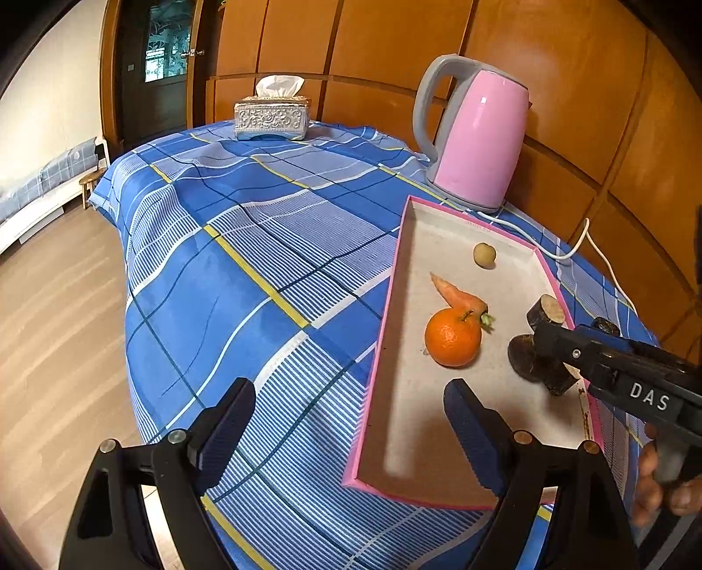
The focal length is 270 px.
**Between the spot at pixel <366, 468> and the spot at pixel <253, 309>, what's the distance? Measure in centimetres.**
around 12.9 centimeters

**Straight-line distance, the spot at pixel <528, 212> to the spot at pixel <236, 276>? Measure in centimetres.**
around 56.2 centimeters

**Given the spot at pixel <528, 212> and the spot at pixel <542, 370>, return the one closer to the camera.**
the spot at pixel <542, 370>

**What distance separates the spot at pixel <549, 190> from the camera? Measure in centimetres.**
around 40.0 centimeters

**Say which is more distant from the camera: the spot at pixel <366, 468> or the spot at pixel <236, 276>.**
the spot at pixel <236, 276>

